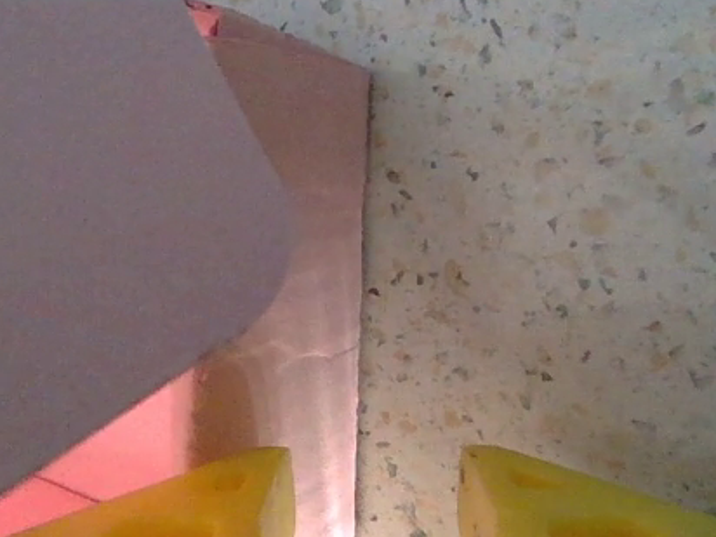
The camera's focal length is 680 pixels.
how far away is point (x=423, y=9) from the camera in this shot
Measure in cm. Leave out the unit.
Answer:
10.6
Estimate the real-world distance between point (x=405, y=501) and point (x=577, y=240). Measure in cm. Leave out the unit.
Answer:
5.6
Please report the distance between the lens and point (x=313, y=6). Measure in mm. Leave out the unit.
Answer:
120
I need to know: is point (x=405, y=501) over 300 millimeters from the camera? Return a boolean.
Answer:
False
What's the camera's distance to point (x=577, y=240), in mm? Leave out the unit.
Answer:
96
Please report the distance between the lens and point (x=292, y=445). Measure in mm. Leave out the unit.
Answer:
107
